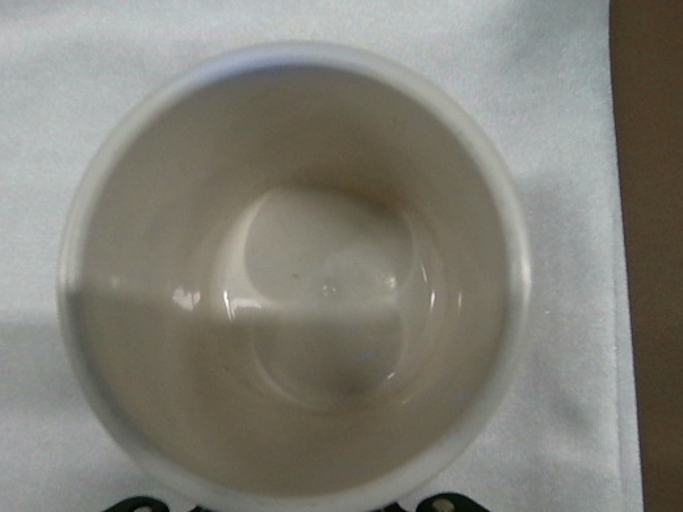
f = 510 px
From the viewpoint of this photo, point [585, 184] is 18.4cm away.
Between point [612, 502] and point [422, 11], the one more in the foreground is point [612, 502].
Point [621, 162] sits 19.4cm from the camera.
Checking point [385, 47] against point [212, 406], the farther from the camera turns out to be point [385, 47].
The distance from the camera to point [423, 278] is 17.5cm.
